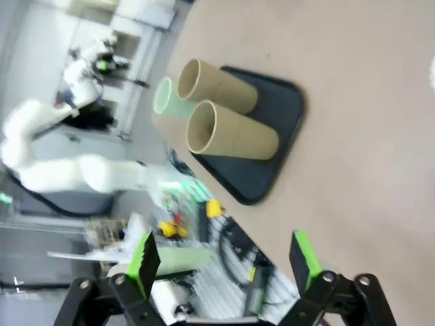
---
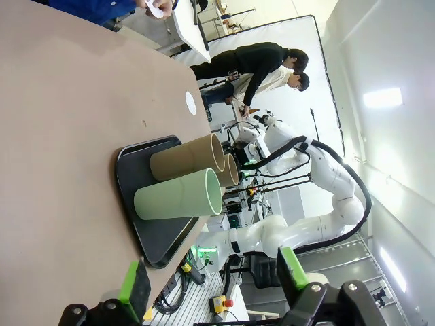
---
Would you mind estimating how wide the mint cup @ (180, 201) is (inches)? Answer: 2.8
